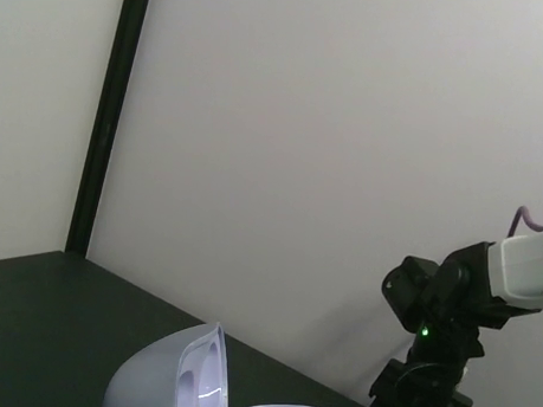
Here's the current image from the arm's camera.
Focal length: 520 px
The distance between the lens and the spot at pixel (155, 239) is 0.89 m.
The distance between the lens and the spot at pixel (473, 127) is 0.67 m.
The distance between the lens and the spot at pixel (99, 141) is 0.92 m.
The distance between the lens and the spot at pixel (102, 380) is 0.58 m.
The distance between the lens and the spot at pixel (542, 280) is 0.40 m.
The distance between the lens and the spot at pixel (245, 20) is 0.80 m.
